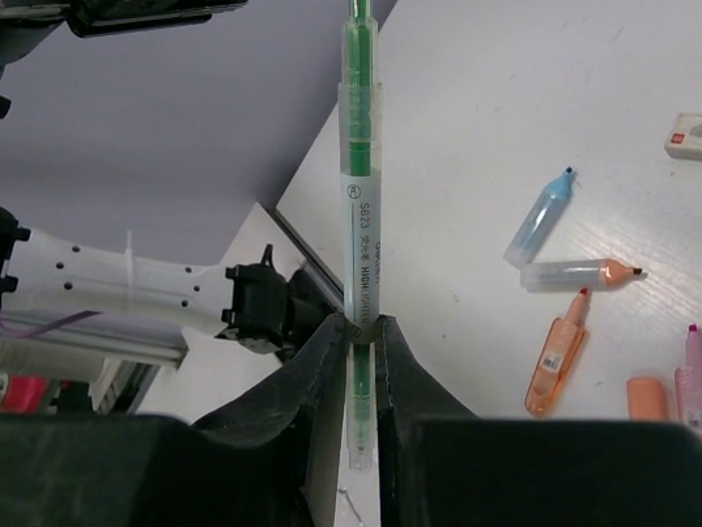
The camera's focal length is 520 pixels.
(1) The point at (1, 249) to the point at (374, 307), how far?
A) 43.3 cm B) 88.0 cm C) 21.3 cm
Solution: A
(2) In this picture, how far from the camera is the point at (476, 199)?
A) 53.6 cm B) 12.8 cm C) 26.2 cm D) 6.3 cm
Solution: A
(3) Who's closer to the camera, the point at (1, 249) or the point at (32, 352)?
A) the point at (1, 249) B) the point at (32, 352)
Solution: A
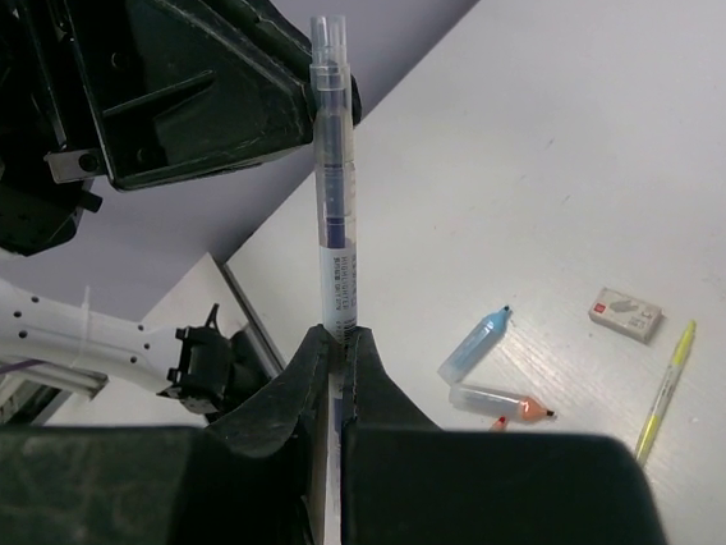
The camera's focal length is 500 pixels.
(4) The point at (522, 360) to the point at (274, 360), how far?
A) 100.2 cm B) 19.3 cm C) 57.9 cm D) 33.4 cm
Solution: D
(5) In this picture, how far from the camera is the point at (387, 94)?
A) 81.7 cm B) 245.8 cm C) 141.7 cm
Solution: A
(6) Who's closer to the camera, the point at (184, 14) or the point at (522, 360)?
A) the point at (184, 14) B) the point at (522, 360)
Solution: A
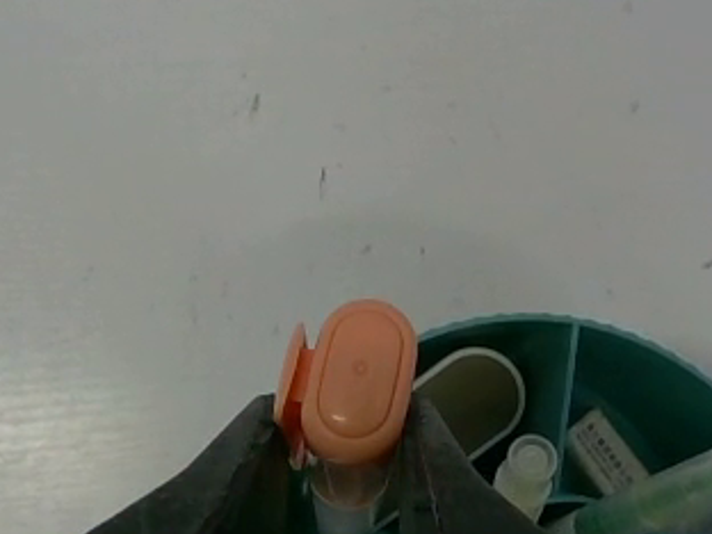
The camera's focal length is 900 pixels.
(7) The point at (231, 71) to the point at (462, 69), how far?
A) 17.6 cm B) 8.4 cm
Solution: B
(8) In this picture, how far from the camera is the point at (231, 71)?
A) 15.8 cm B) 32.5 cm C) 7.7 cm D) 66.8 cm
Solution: B
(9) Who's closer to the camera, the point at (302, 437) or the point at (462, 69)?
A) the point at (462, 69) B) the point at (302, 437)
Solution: B
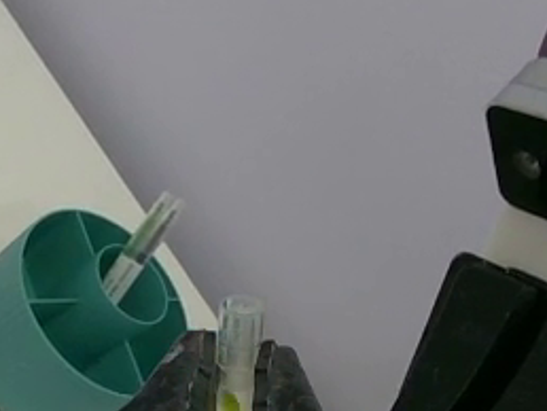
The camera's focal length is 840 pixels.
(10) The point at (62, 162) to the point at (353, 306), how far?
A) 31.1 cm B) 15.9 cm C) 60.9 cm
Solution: A
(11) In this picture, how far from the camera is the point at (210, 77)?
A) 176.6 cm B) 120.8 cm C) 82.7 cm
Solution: C
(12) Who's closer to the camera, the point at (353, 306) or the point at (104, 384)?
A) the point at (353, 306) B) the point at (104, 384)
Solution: B
